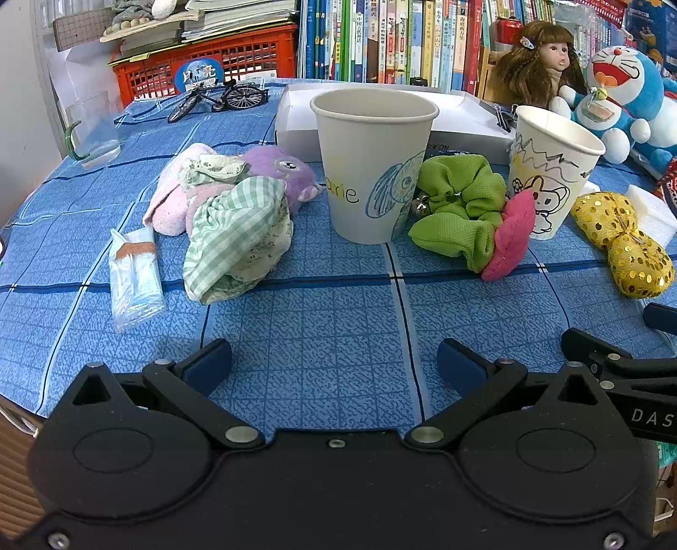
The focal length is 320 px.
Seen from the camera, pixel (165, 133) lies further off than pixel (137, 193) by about 12.2 cm.
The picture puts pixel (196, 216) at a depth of 15.5 cm.
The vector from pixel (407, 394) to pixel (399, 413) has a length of 1.0 cm.
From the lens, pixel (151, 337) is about 15.2 cm away.
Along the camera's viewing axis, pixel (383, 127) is 14.7 cm out.
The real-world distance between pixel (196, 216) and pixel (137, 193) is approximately 17.3 cm.
